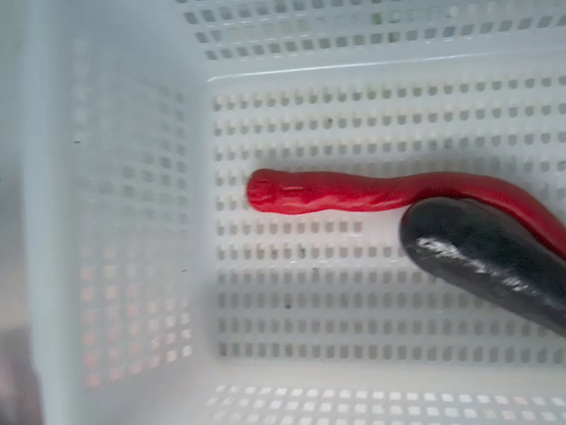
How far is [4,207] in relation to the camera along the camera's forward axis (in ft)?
1.103

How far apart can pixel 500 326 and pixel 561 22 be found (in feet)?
0.559

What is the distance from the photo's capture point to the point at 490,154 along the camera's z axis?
24.9 centimetres

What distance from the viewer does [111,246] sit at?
8.87 inches

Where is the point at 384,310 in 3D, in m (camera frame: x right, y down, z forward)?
(0.069, 0.062, 0.256)

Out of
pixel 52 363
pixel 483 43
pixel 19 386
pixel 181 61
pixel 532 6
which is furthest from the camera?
pixel 19 386

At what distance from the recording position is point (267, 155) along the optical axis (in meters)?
0.285

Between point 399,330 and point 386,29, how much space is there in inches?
6.88

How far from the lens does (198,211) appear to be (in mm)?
289

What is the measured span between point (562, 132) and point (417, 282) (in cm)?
12.2

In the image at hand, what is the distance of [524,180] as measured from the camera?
0.796 ft

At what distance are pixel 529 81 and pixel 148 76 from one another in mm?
230

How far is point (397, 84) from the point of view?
0.267 metres

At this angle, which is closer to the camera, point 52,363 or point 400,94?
point 52,363

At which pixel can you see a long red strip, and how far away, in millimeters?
[352,197], 244 millimeters

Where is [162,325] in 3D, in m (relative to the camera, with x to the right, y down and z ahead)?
(-0.075, 0.068, 0.253)

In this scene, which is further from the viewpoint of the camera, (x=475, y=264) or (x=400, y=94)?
(x=400, y=94)

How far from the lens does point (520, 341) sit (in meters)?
0.231
